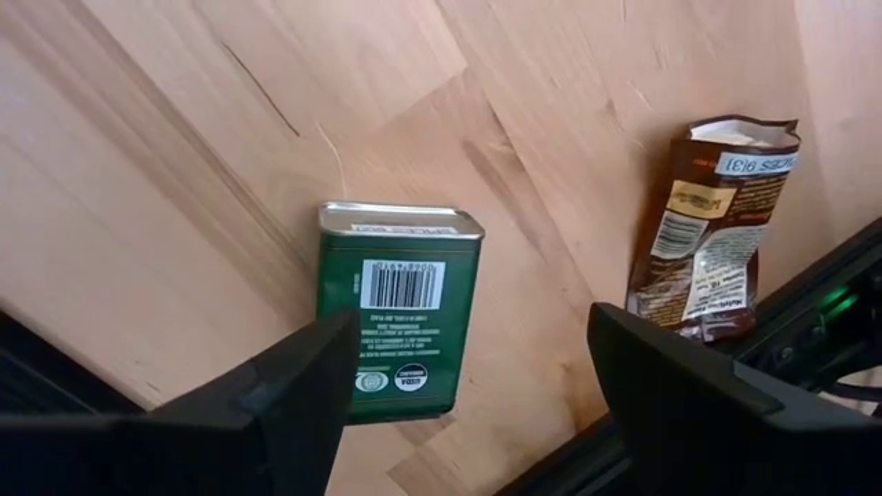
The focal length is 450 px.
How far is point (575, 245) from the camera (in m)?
0.20
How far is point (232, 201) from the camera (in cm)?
16.5
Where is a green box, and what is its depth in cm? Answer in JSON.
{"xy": [397, 327], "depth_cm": 16.2}
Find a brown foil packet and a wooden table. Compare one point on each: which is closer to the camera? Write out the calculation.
Brown foil packet: at (706, 228), depth ≈ 19.9 cm
Wooden table: at (208, 126), depth ≈ 15.5 cm
Compare the depths: 15.5 < 19.9
Closer to the camera: wooden table
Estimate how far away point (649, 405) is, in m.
0.08
